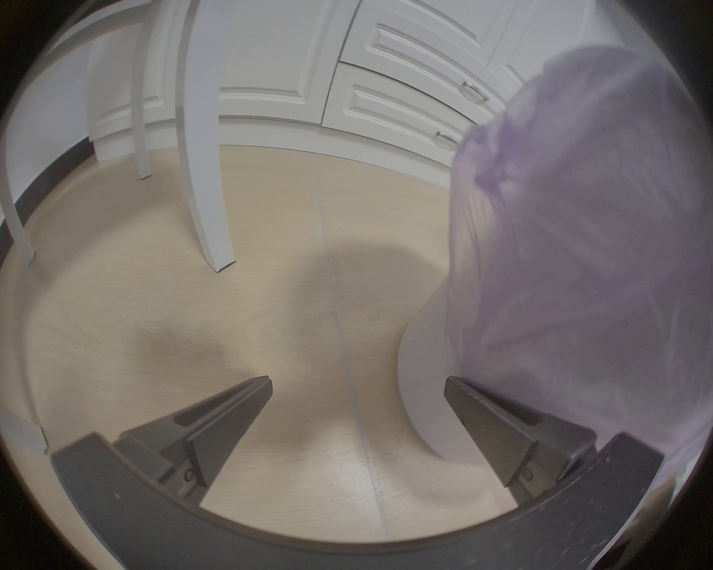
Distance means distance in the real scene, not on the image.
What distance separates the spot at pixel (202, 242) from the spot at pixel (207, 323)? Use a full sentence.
The estimated distance from the spot at pixel (207, 323) to the spot at pixel (202, 242) is 77 millimeters.

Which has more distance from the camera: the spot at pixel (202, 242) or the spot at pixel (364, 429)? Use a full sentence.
In this photo, of the spot at pixel (364, 429) and the spot at pixel (202, 242), the more distant one is the spot at pixel (202, 242).

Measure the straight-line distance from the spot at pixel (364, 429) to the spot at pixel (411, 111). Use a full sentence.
The direct distance between the spot at pixel (364, 429) and the spot at pixel (411, 111) works out to 696 millimeters.

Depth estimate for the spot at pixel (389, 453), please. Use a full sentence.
Relative to the camera, the spot at pixel (389, 453) sits at a depth of 122 millimeters.

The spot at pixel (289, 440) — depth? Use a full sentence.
The distance between the lens and the spot at pixel (289, 440) is 112 millimeters.

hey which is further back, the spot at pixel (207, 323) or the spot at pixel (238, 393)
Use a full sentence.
Of the spot at pixel (207, 323) and the spot at pixel (238, 393), the one with the larger depth is the spot at pixel (207, 323).

